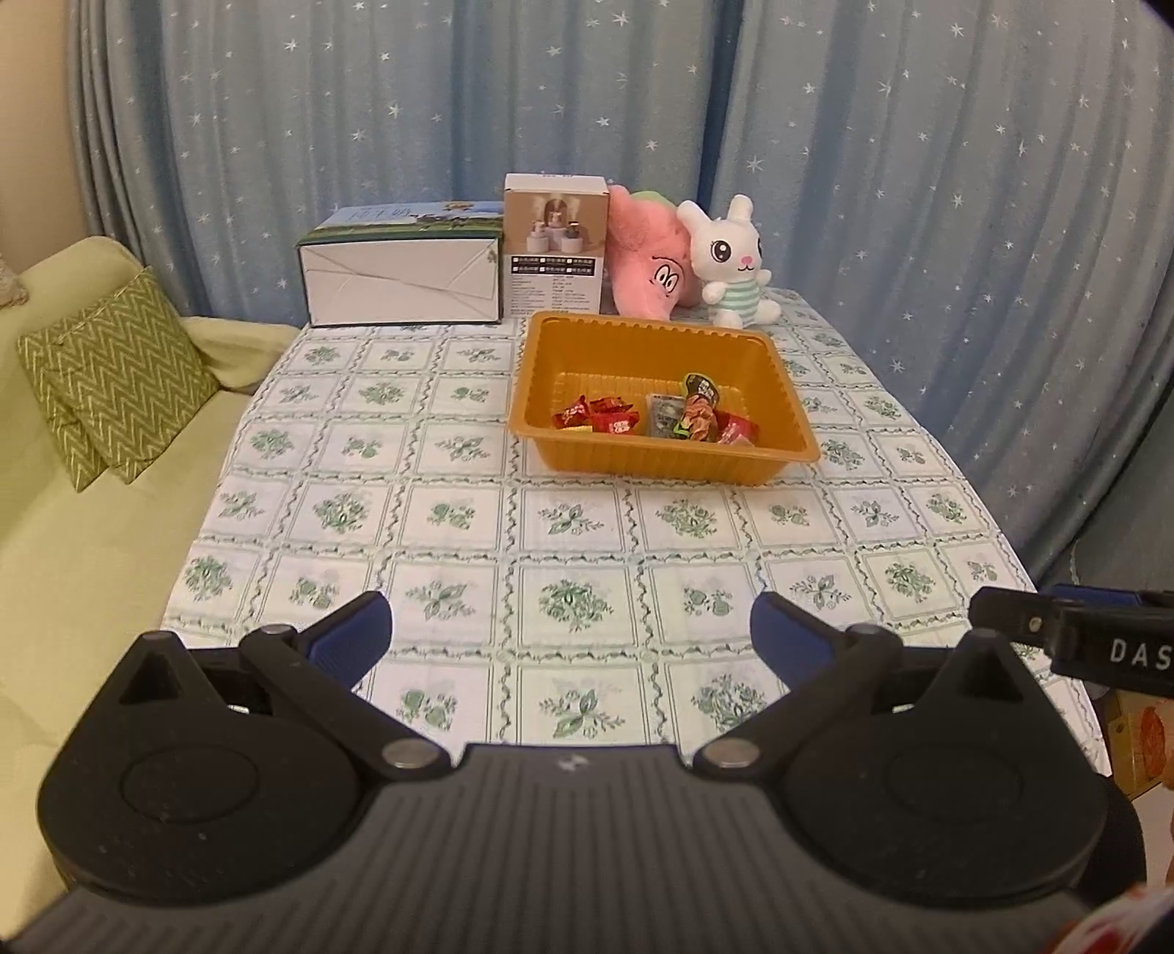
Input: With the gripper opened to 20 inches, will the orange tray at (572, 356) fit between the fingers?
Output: Yes
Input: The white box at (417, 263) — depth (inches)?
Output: About 25.2 inches.
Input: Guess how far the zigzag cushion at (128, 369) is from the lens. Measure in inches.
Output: Estimated at 34.4 inches.
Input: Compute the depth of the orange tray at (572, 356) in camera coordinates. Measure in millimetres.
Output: Roughly 602 millimetres from the viewpoint.
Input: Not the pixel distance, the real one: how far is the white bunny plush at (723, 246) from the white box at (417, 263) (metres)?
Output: They're about 0.393 metres apart.
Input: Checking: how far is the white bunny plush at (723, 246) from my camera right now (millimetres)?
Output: Looks like 653 millimetres.
